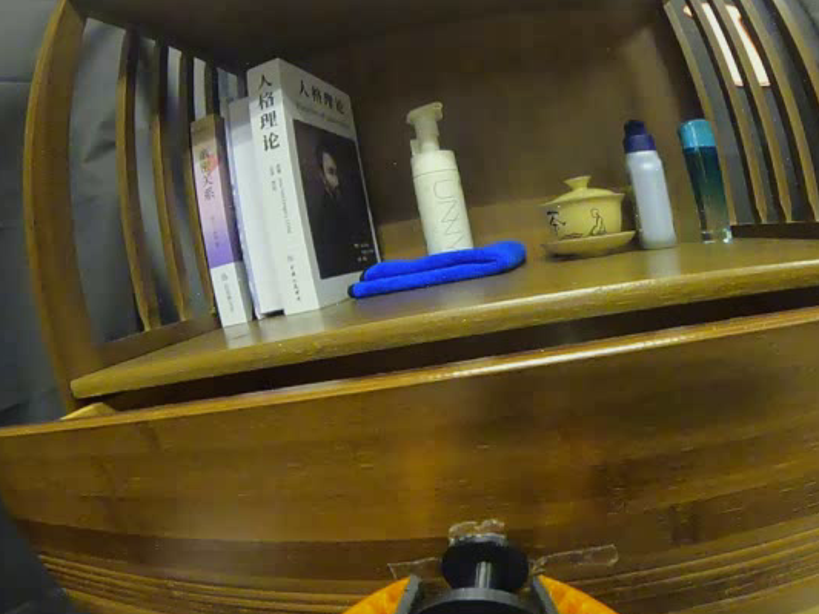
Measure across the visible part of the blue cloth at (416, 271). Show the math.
True size ≈ 17.1 cm
Edges: (355, 282), (525, 253)
Apparent size = √((525 - 355)² + (282 - 253)²) = 172 px
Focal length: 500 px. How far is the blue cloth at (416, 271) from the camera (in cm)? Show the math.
Distance from the camera = focal length · true size / apparent size = 500 · 17.1 / 172 = 49.7 cm
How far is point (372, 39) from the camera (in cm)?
48.6
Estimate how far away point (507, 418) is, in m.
0.153
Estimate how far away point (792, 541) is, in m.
0.157
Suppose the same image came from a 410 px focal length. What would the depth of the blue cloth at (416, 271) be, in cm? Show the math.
Distance from the camera = focal length · true size / apparent size = 410 · 17.1 / 172 = 40.8 cm
